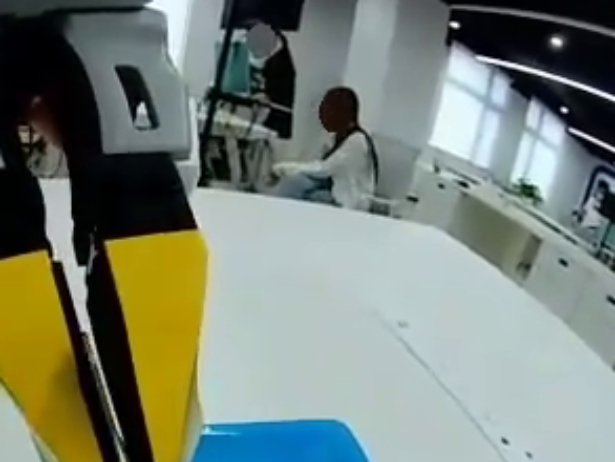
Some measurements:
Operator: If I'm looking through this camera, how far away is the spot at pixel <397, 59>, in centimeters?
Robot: About 409.5 centimeters
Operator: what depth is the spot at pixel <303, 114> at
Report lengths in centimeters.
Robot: About 460.7 centimeters
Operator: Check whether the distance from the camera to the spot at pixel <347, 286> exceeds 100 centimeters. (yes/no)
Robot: No
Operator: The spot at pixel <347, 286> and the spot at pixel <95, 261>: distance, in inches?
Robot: About 21.3 inches
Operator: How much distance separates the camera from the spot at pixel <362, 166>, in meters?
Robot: About 2.486 meters
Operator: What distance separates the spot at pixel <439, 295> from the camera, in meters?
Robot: About 0.717 meters
